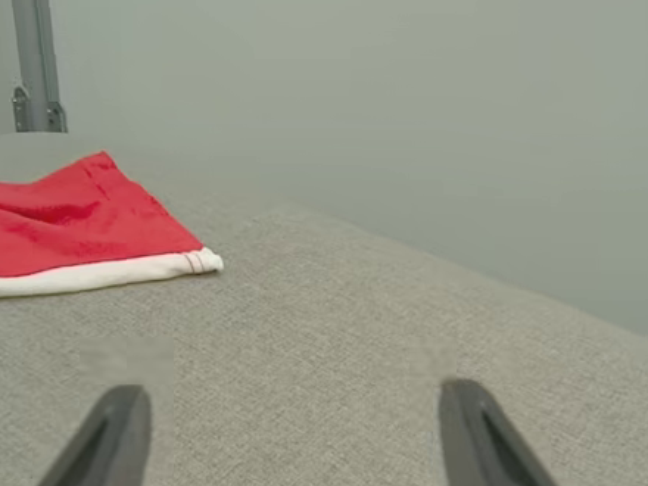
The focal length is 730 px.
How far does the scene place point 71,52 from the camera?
102.0 cm

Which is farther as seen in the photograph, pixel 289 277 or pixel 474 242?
pixel 474 242

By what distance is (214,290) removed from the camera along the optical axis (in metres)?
0.359

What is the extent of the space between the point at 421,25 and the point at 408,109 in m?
0.078

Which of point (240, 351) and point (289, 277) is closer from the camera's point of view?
point (240, 351)

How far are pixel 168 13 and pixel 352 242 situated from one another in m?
0.560

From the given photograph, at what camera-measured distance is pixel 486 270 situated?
29.69 inches

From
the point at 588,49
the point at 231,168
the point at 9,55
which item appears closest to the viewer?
the point at 588,49

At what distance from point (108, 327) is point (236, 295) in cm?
6.7

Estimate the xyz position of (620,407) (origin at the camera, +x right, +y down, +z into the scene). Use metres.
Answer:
(0.126, 0.070, 0.310)

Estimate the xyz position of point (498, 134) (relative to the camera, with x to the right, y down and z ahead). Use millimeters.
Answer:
(161, -97, 710)

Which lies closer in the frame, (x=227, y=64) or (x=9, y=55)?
(x=227, y=64)

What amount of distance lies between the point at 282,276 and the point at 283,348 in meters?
0.069

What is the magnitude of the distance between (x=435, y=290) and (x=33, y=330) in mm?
206

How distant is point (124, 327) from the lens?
0.322m

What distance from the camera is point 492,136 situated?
2.340 feet

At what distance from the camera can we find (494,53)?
2.264ft

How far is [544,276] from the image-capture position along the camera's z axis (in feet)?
2.372

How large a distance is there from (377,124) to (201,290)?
461mm

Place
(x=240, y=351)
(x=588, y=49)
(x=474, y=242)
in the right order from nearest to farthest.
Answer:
(x=240, y=351), (x=588, y=49), (x=474, y=242)

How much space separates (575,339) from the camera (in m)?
0.366

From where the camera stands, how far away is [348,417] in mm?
279

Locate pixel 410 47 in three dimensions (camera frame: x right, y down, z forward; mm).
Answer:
(82, -183, 737)
